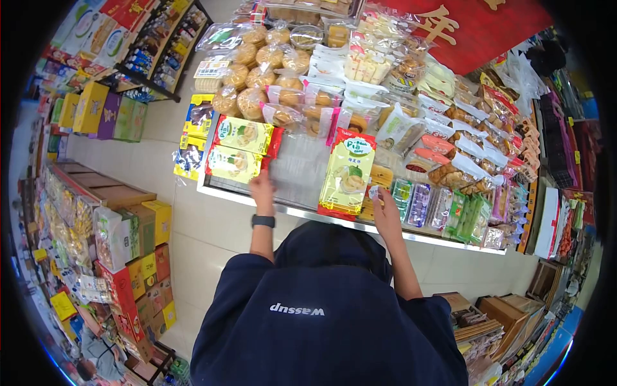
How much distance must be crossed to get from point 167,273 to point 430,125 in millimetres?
2226

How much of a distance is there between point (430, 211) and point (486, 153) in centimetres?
34.5

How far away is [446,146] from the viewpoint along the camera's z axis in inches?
21.24

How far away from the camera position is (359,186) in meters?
0.503

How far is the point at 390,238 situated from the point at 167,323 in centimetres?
213.6

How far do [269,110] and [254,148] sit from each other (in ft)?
0.515

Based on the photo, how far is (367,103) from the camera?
0.514 m

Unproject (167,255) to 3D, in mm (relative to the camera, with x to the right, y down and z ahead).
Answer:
(-1312, 544, 1463)

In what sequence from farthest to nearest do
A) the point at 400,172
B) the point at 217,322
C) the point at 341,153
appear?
the point at 400,172 → the point at 341,153 → the point at 217,322

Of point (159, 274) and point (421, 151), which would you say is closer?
point (421, 151)

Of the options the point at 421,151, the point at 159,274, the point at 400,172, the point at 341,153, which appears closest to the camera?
the point at 341,153

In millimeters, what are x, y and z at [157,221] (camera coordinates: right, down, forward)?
(-1237, 194, 1293)

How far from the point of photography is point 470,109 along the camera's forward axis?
1.546 feet

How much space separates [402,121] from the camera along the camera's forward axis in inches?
20.98

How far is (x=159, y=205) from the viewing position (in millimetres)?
1363

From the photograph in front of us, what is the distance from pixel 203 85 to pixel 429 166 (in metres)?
0.927

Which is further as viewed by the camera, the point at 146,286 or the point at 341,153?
the point at 146,286

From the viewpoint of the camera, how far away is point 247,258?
0.443 metres

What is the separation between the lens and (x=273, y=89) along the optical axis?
51.9cm

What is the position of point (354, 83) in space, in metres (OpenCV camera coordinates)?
(0.148, -0.349, 0.515)

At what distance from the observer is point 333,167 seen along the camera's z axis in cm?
50.4

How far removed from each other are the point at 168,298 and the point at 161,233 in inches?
28.34
